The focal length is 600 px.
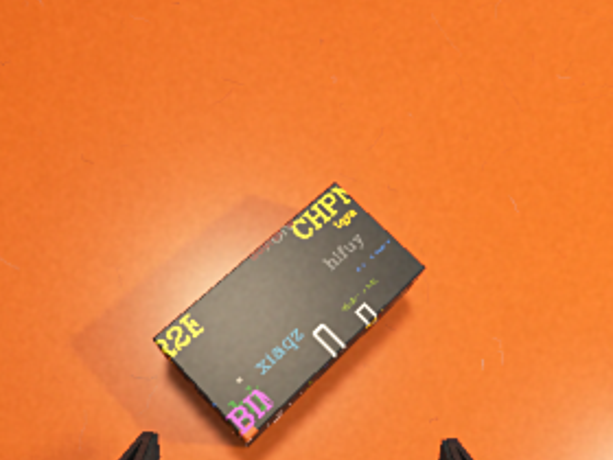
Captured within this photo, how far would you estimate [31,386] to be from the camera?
0.25m

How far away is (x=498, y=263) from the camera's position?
291mm

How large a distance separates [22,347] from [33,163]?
0.09 metres

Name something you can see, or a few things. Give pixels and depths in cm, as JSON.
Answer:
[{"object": "box", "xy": [290, 312], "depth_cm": 23.5}]

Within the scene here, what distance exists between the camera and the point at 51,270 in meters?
0.27

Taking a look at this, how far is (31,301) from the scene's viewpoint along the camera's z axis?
0.872ft

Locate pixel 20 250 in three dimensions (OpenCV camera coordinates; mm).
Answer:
(-130, 10, 275)

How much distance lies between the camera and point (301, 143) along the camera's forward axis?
30.9cm

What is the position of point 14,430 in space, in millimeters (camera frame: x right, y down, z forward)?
(-121, 83, 243)

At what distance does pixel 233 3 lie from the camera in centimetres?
34.1

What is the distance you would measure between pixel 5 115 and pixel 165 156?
0.08m

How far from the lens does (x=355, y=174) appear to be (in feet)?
1.00

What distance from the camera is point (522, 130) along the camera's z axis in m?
0.32
